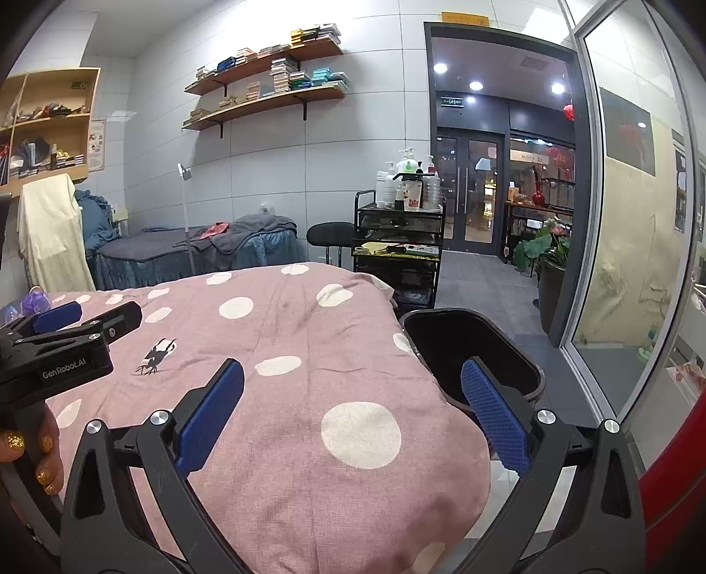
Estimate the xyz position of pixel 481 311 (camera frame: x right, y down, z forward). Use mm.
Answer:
(1167, 238, 2285)

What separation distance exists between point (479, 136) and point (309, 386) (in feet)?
15.48

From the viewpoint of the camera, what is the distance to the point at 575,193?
1182 millimetres

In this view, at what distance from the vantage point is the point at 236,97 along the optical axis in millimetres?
1325

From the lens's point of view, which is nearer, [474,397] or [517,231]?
[474,397]

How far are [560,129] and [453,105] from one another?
1958 millimetres

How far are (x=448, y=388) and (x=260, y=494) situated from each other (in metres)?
0.58

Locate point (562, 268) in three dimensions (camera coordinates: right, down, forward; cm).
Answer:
(156.0, -12.9, 159.2)

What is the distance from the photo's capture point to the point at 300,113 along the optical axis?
1.40 m

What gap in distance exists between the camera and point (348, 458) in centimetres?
18.2

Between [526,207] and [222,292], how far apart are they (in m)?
4.39

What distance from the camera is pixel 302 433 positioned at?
0.665 ft

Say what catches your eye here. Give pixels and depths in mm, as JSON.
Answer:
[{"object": "black bin", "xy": [508, 349], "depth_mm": 451}]

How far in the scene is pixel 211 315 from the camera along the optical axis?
0.46m

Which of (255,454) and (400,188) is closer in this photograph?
(255,454)

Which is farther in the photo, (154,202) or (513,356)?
(154,202)

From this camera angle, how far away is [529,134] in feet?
10.75

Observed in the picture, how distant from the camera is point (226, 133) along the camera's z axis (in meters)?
1.56
